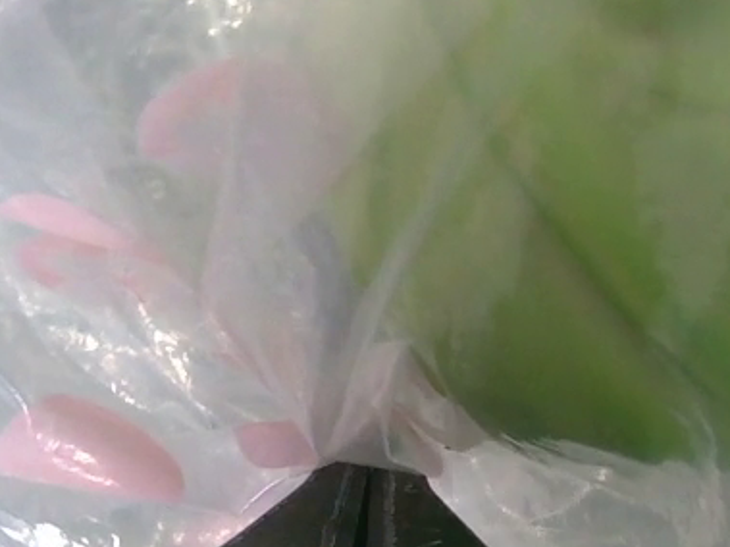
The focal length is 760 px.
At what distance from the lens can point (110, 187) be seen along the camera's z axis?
167 millimetres

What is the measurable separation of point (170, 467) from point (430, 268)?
3.61 inches

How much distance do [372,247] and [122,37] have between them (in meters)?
0.064

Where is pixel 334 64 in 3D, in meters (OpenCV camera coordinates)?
(-0.006, -0.039, 0.148)

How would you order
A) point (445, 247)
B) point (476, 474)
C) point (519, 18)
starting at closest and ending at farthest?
point (519, 18), point (445, 247), point (476, 474)

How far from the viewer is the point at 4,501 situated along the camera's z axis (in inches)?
8.73

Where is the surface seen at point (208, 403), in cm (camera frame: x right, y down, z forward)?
(-3.9, 3.3, 18.9)

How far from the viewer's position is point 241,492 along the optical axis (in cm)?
20.0

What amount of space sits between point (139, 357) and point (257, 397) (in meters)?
0.031

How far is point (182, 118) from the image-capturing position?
15.8 cm

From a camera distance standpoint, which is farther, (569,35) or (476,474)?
(476,474)

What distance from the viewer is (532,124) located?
14.8cm

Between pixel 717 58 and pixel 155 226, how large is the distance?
118mm

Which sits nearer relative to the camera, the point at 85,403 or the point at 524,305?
the point at 524,305

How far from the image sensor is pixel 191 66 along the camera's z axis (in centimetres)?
15.4

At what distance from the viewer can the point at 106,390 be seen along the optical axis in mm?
193

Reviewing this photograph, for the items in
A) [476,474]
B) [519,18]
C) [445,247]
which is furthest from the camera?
[476,474]

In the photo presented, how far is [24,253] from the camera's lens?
0.590ft

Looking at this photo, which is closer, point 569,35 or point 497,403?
point 569,35

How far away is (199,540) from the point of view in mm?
214

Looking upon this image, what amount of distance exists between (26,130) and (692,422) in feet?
0.526

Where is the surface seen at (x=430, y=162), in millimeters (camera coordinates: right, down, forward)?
(13, -22, 154)

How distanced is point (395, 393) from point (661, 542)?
8.3 centimetres
